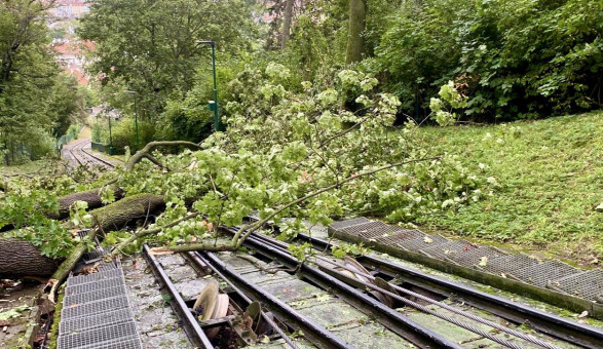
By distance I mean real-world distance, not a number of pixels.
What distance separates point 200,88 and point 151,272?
2039 centimetres

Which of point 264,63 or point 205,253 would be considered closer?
point 205,253

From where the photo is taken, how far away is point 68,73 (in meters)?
71.8

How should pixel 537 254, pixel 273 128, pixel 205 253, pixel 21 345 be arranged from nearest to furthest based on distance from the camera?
pixel 21 345 < pixel 537 254 < pixel 205 253 < pixel 273 128

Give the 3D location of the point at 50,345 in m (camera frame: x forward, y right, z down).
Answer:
(4.74, -2.62, 1.79)

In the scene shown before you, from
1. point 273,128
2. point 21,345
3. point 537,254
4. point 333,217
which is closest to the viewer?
point 21,345

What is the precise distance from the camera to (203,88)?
26181mm

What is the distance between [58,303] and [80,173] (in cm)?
1168

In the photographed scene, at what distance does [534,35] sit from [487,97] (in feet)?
6.25

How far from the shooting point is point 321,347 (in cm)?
449

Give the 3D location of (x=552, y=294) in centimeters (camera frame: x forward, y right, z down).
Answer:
(485, 255, 122)

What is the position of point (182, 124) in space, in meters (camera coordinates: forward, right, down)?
(29.24, -7.70, -3.22)

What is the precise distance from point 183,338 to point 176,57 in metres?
35.7

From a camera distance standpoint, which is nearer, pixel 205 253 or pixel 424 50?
pixel 205 253

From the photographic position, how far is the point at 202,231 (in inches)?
248

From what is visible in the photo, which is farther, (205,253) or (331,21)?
(331,21)

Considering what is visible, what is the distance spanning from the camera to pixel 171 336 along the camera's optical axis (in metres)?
4.92

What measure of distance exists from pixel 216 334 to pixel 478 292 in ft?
9.45

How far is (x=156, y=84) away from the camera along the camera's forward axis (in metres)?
36.4

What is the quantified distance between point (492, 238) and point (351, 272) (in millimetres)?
2291

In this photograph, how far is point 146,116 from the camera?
1614 inches

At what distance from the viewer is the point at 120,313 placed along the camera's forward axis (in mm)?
5177

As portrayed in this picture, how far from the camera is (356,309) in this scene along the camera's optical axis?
5347mm
